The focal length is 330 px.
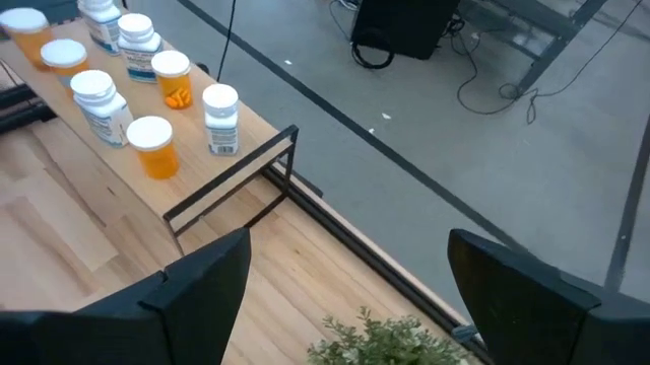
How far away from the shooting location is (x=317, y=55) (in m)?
2.24

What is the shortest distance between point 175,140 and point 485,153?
6.555 ft

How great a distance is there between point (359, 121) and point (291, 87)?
45.9cm

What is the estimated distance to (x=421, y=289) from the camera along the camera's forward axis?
533mm

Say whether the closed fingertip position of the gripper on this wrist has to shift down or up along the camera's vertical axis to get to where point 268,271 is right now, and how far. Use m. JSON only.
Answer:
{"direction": "down", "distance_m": 0.117}

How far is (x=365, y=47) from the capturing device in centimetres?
235.1

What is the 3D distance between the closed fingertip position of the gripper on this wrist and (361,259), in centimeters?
46.0

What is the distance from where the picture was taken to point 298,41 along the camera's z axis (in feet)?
7.51

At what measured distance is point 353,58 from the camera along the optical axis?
2296mm

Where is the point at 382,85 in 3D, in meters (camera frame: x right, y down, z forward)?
(0.399, -0.658, 2.194)

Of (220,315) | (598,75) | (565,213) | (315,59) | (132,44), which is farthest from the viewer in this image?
(598,75)

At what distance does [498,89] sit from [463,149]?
0.80m

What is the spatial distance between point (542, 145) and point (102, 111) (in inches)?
98.60

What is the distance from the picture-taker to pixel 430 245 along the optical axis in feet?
5.20

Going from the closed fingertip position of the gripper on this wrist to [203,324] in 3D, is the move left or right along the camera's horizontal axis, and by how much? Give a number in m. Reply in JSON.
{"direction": "left", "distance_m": 0.037}

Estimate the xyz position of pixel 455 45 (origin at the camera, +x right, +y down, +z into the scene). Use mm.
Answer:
(1082, -1134, 2665)

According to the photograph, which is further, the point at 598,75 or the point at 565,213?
the point at 598,75

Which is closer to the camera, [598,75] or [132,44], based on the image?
[132,44]

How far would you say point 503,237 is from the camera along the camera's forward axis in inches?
66.95

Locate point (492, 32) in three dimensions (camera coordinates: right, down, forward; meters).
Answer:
(1.507, -1.347, 2.906)

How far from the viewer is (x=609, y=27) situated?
11.125 feet

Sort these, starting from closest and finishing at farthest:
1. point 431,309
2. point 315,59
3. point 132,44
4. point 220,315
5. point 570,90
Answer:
point 220,315 → point 132,44 → point 431,309 → point 315,59 → point 570,90

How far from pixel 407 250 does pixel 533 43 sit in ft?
8.47

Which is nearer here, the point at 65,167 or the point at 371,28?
the point at 65,167

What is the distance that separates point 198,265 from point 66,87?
0.48m

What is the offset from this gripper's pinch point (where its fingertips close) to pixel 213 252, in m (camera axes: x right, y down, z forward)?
(-0.038, -0.001, -0.024)

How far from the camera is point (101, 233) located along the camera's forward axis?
494 millimetres
